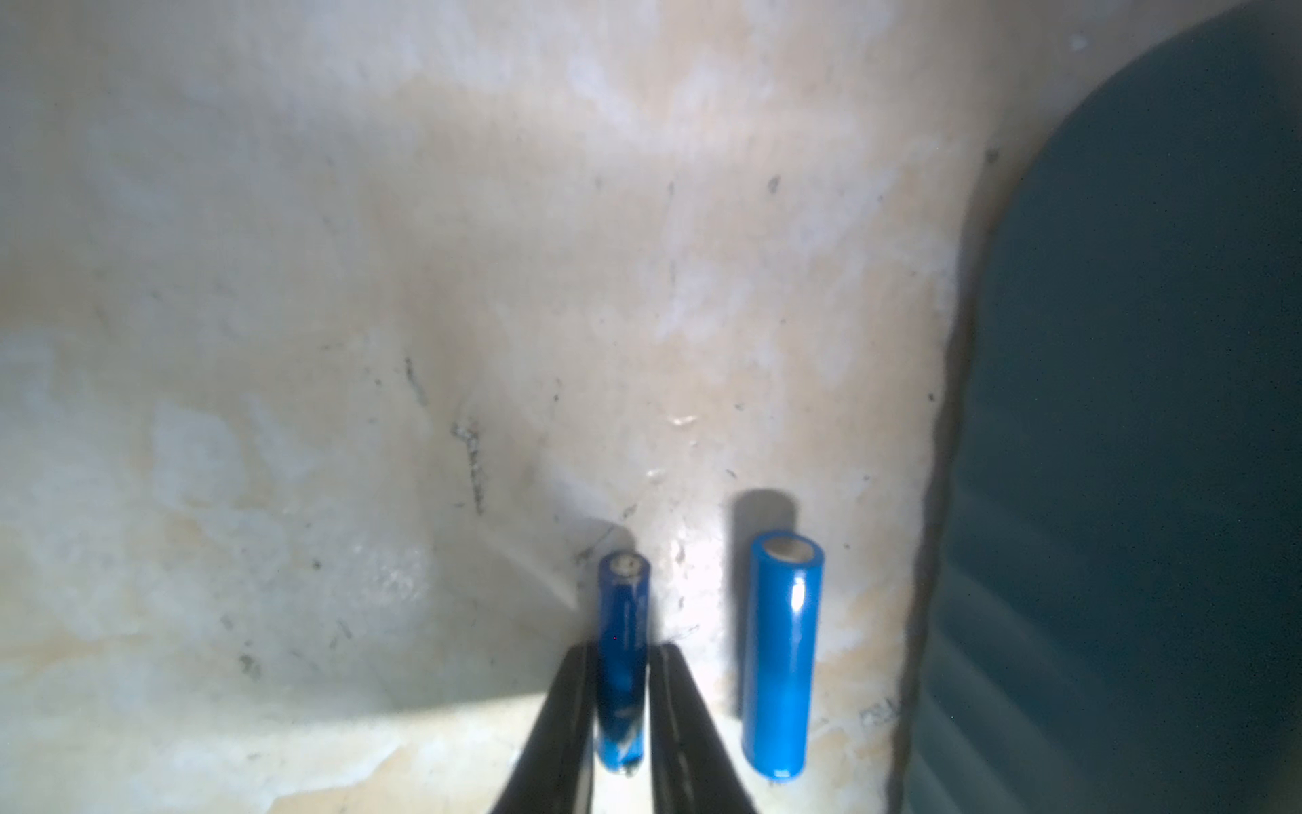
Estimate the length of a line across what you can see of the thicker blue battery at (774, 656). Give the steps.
Physical size ≈ 1.4 cm
Edges: (744, 654), (814, 660)
Apparent size = √((814 - 744)² + (660 - 654)²) = 70 px
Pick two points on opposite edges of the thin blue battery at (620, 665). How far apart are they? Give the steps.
Physical size ≈ 4.1 cm
Edges: (618, 771), (624, 551)
Apparent size = √((624 - 618)² + (771 - 551)²) = 220 px
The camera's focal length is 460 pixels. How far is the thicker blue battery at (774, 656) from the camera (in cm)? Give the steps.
Distance from the camera = focal length · physical size / apparent size = 460 · 1.4 / 70 = 9.2 cm
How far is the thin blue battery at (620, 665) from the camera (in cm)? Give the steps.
Distance from the camera = focal length · physical size / apparent size = 460 · 4.1 / 220 = 8.6 cm
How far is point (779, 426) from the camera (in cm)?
9.2
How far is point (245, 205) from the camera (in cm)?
6.9
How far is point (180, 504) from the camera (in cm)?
7.7
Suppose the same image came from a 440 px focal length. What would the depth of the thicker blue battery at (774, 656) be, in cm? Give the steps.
Distance from the camera = focal length · physical size / apparent size = 440 · 1.4 / 70 = 8.8 cm
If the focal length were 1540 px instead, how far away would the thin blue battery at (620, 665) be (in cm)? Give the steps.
Distance from the camera = focal length · physical size / apparent size = 1540 · 4.1 / 220 = 28.7 cm
